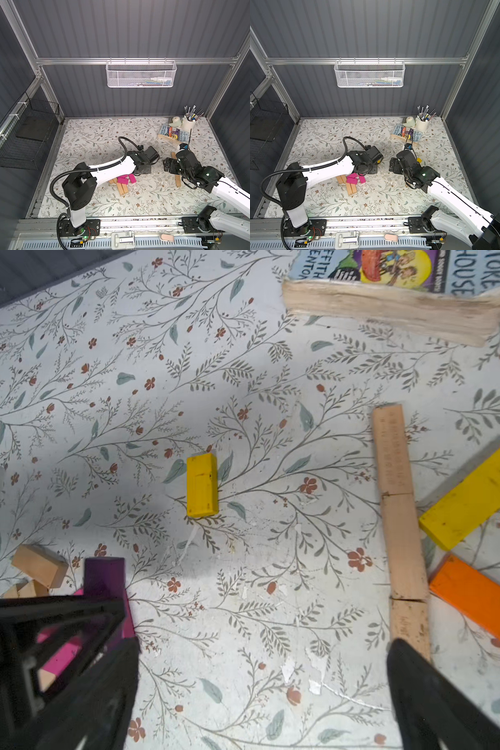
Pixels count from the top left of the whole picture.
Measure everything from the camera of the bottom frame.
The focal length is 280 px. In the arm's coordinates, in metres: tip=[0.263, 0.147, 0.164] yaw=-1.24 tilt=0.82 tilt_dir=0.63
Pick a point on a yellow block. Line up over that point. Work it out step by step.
Yellow block: pixel (484, 492)
Where the gripper would land: (321, 617)
Offset right in the picture ~ 0.128 m
Offset up in the picture ~ 0.086 m
Picture right, in the arm's axes = (cos(yaw), sin(yaw)) = (cos(-1.24), sin(-1.24)) = (0.325, -0.946)
Picture up, in the arm's axes = (-sin(yaw), cos(yaw)) = (0.946, 0.325)
Move = offset right * picture right + offset up * picture up = 0.128 * (0.325, -0.946) + 0.086 * (0.946, 0.325) = (0.123, -0.093) m
Goal = tip + move = (0.263, 0.147) + (0.123, -0.093) = (0.386, 0.054) m
Distance to move = sqrt(0.123**2 + (-0.093)**2) = 0.154 m
Lined up to begin with (within 0.02 m)? 0.154 >= 0.02, so no
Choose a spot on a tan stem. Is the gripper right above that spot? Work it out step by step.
Tan stem: pixel (398, 528)
Where the gripper would land: (321, 617)
Offset right in the picture ~ 0.066 m
Offset up in the picture ~ 0.064 m
Picture right, in the arm's axes = (cos(yaw), sin(yaw)) = (cos(-1.24), sin(-1.24)) = (0.325, -0.946)
Picture up, in the arm's axes = (-sin(yaw), cos(yaw)) = (0.946, 0.325)
Move = offset right * picture right + offset up * picture up = 0.066 * (0.325, -0.946) + 0.064 * (0.946, 0.325) = (0.082, -0.042) m
Goal = tip + move = (0.263, 0.147) + (0.082, -0.042) = (0.345, 0.105) m
Distance to move = sqrt(0.082**2 + (-0.042)**2) = 0.092 m
Lined up (within 0.02 m)? 0.092 >= 0.02, so no
